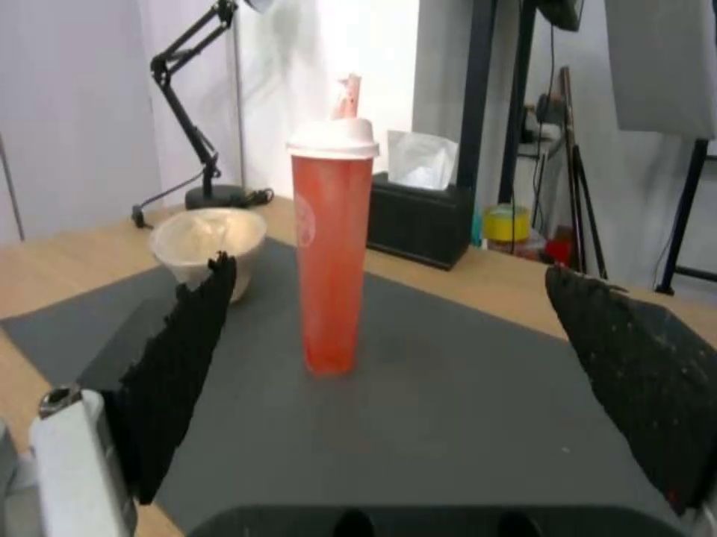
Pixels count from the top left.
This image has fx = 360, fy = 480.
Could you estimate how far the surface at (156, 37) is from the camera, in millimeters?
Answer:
around 1121mm
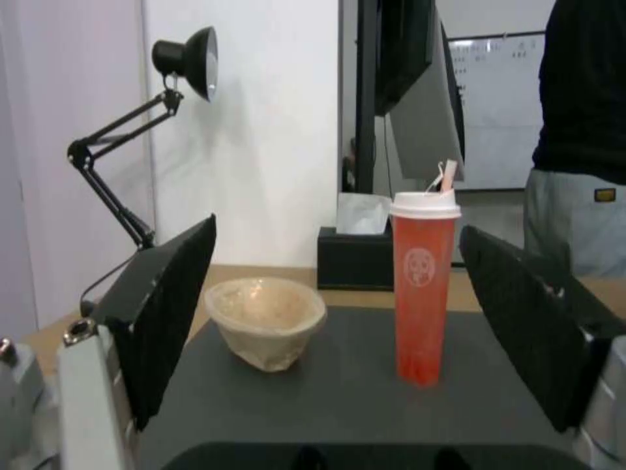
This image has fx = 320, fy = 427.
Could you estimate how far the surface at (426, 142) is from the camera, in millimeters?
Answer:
around 1833mm
